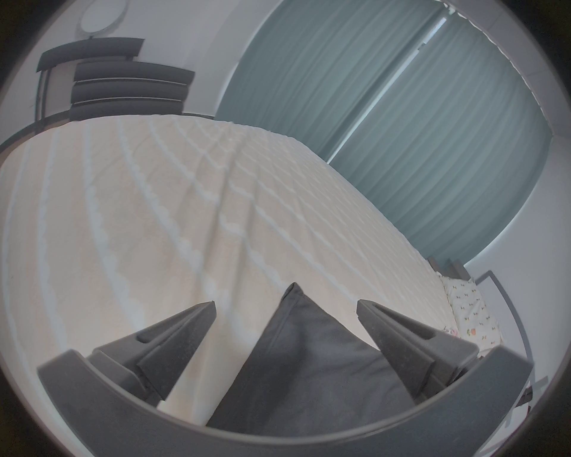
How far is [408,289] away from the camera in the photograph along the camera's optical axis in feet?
1.316

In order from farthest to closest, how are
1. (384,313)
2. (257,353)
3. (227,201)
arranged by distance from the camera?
(227,201)
(257,353)
(384,313)

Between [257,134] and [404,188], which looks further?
[404,188]

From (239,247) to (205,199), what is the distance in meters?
0.093

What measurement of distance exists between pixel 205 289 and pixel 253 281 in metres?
0.054

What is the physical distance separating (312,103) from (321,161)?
0.727 meters

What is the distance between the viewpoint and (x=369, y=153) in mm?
1131

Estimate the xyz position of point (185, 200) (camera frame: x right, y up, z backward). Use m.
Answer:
(-0.139, 0.039, -0.190)

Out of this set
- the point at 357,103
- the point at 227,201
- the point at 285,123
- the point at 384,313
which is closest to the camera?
the point at 384,313

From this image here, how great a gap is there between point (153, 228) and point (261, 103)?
1.795 m

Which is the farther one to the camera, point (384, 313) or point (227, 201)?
point (227, 201)

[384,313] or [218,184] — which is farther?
[218,184]

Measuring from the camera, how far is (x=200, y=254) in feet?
0.509

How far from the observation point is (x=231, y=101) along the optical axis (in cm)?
147.7

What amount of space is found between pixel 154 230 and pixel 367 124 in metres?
1.500

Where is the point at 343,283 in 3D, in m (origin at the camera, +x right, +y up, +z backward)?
(0.100, -0.096, -0.249)

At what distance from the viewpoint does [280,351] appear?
0.123 m

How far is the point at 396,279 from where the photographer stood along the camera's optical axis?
393 millimetres

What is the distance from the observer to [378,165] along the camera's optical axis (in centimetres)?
113.8

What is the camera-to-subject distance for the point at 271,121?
1.397m

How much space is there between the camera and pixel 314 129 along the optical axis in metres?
1.254

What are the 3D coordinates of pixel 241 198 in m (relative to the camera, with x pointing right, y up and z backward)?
(-0.075, 0.052, -0.256)

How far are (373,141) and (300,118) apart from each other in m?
0.695
